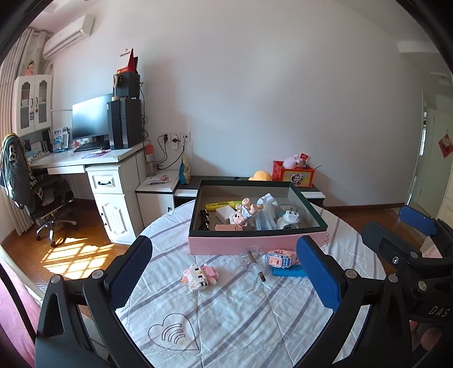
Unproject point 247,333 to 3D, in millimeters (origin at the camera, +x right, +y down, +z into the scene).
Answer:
(33, 197, 171)

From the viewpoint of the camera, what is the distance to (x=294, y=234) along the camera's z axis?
1.002ft

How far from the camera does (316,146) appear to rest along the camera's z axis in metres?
1.455

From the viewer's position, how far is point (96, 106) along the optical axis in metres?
1.097

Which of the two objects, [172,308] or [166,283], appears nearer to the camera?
[172,308]

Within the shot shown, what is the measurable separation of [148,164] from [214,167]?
56.9cm

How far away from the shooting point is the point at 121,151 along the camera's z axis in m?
1.020

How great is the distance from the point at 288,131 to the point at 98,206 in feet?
5.452

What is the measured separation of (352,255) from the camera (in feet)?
0.933

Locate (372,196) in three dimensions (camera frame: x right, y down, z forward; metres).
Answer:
(2.007, 0.123, 1.689)

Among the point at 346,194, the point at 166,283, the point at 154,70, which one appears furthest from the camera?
the point at 346,194

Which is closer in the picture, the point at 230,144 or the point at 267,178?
the point at 267,178

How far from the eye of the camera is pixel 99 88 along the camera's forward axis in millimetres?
1171

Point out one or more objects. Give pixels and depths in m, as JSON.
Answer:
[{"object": "doll", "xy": [245, 212], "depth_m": 0.341}, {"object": "white plug", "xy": [289, 219], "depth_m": 0.342}, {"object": "yellow marker", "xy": [222, 204], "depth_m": 0.456}]

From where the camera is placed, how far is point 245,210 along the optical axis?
0.342 m

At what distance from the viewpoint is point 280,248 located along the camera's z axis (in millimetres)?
316

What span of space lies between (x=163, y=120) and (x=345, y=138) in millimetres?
1756

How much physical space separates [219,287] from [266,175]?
1107 millimetres
